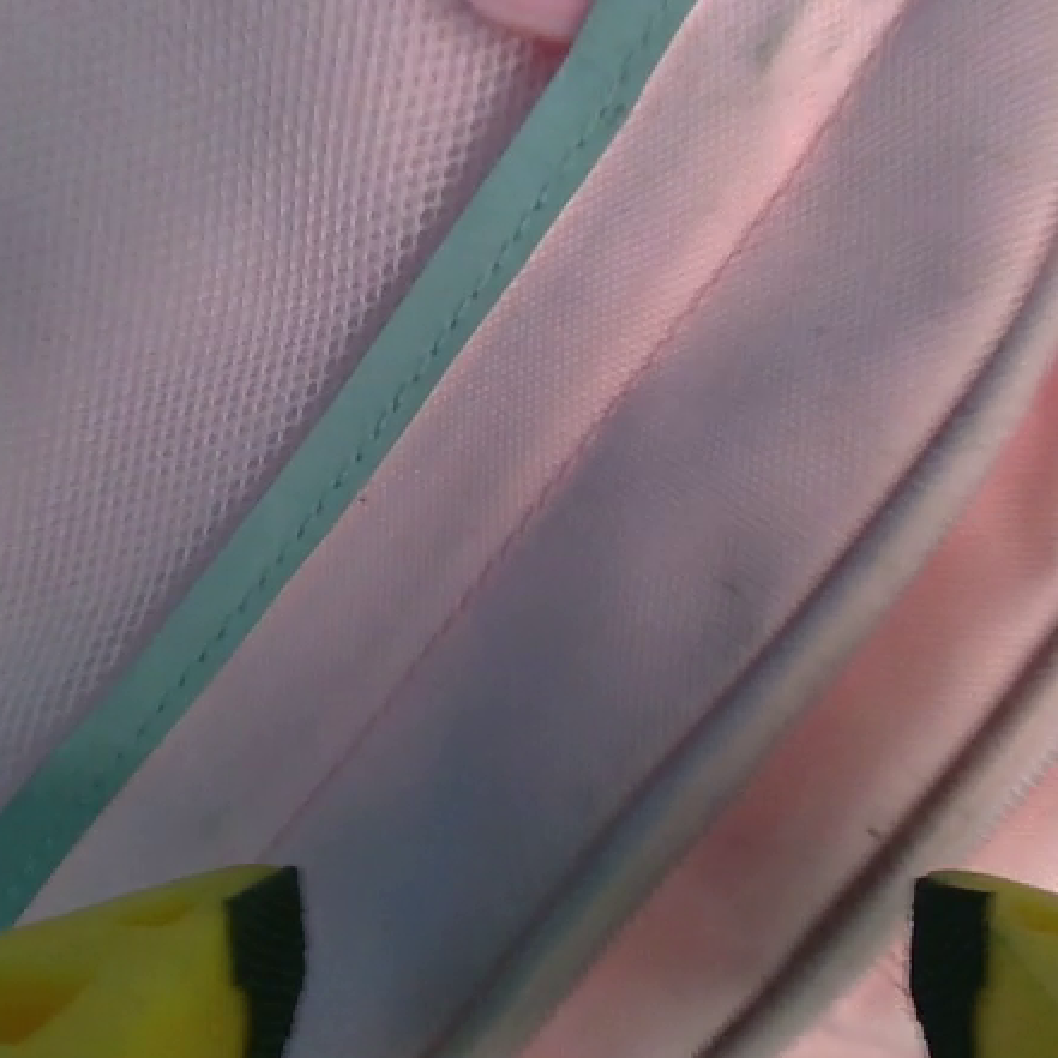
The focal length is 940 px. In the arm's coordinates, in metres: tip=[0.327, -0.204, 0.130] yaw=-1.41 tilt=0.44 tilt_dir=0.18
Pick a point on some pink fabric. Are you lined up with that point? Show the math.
Pink fabric: pixel (612, 481)
Where the gripper would land: (601, 897)
Gap right in the image ≈ 0.001 m
Gap up in the image ≈ 0.044 m
Image right, in the arm's axes = (cos(yaw), sin(yaw)) = (cos(-1.41), sin(-1.41)) = (0.160, -0.987)
Image up, in the arm's axes = (-sin(yaw), cos(yaw)) = (0.987, 0.160)
Move = gap right × image right + gap up × image up = 0.001 × (0.160, -0.987) + 0.044 × (0.987, 0.160) = (0.044, 0.006) m
Goal = tip + move = (0.327, -0.204) + (0.044, 0.006) = (0.371, -0.198) m
Distance to move = √(0.044² + 0.006²) = 0.044 m
Lined up (within 0.02 m)? 0.044 ≥ 0.02, so no
